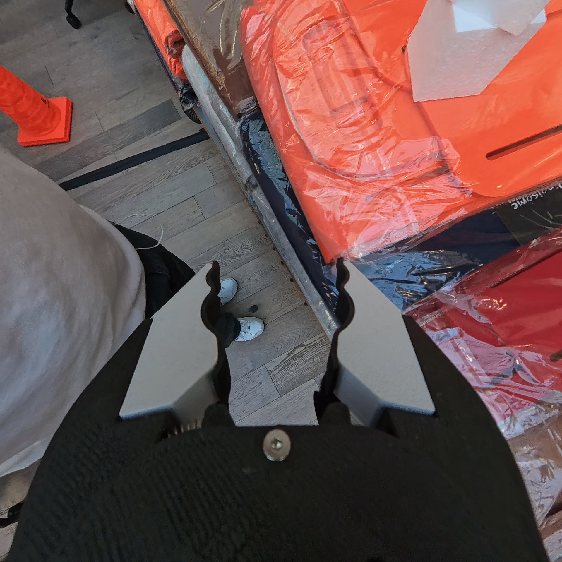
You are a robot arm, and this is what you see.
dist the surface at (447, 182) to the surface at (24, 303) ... 32.9 cm.
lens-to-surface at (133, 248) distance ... 34.4 cm.
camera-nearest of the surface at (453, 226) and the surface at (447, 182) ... The surface at (447, 182).
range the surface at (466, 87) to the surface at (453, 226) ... 11.2 cm.
